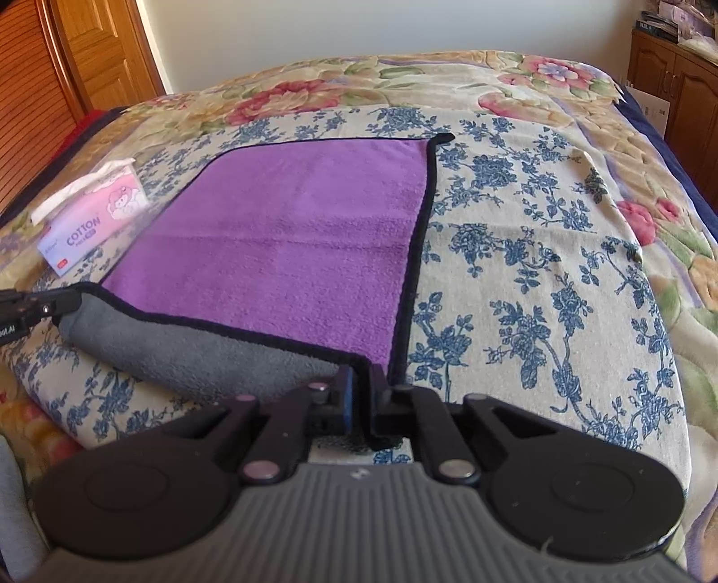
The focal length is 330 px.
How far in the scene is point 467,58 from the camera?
0.59m

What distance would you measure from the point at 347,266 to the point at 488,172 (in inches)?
6.82

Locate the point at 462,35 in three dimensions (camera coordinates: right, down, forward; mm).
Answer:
(434, -1098, 1046)

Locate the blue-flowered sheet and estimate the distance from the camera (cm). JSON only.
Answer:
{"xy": [515, 269], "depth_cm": 20.0}

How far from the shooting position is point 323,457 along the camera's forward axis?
13.0cm

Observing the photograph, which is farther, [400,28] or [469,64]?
[400,28]

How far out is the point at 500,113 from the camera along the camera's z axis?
0.41m

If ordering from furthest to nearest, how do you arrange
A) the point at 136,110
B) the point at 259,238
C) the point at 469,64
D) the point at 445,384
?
the point at 136,110, the point at 469,64, the point at 259,238, the point at 445,384

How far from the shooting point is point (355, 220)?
238 mm

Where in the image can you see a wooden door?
[90, 58]

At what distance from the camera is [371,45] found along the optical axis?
1166 mm

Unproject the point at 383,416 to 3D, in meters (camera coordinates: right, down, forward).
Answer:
(0.006, 0.035, 0.090)

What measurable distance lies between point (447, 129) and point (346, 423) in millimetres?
366

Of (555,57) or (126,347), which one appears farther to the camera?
(555,57)

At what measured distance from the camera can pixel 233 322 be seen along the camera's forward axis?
0.20 meters

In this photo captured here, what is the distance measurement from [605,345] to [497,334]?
0.231 feet

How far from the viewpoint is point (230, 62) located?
129.0 centimetres

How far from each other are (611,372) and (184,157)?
1.795 ft

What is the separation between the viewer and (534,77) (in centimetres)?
52.8
